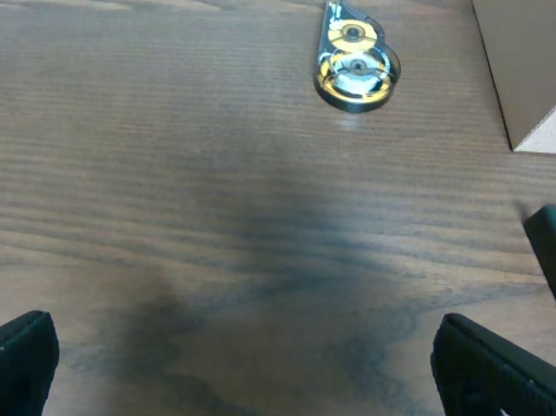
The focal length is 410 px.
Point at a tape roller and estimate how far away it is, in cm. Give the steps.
Pixel: (357, 71)
Edge pixels: (318, 45), (396, 58)
Size in the image = √((396 - 318)² + (58 - 45)²) = 79 px
Physical size ≈ 4.5 cm
Depth = focal length × physical size / size in the image = 410 × 4.5 / 79 = 23.4 cm
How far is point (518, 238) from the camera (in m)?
0.192
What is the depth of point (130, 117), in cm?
23.1
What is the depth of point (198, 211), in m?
0.202
